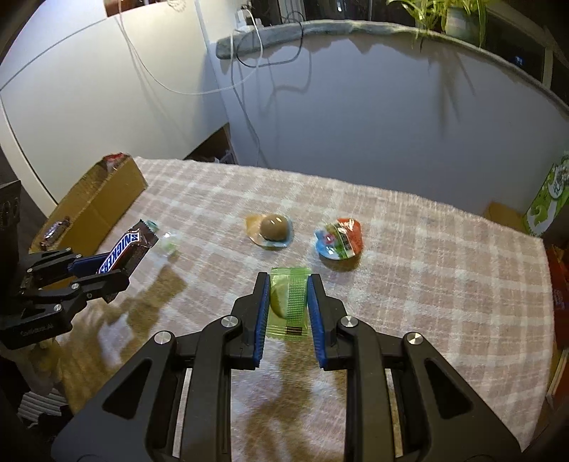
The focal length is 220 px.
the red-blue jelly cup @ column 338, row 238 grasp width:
4 cm
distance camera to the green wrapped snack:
12 cm
